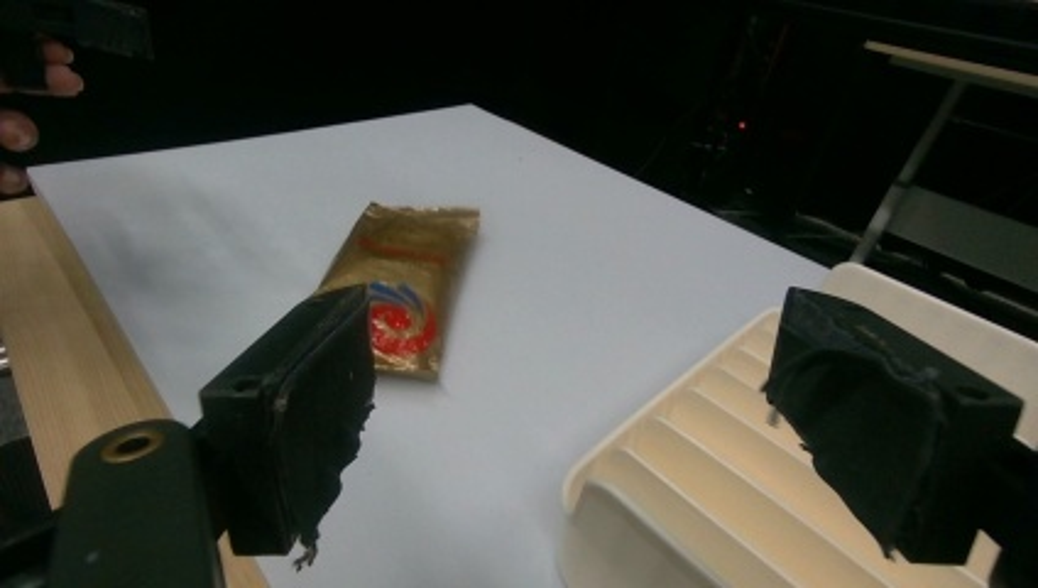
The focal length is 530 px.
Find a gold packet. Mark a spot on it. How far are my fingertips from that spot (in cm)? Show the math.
Where the fingertips would meet: pixel (560, 324), depth ≈ 11.2 cm
Gold packet: pixel (405, 248), depth ≈ 38.2 cm
Ahead = object depth − fingertip depth = 38.2 − 11.2 = 27.0 cm
Right of the fingertips ≈ -9.0 cm
Down from the fingertips ≈ -3.9 cm
Straight-line distance = √(ahead² + right² + down²) = √(27.0² + (-9.0)² + (-3.9)²) = 28.7 cm
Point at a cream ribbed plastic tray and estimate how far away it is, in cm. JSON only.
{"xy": [703, 508], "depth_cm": 20.6}
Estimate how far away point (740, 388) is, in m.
0.253
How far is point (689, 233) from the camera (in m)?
0.511
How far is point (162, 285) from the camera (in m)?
0.355
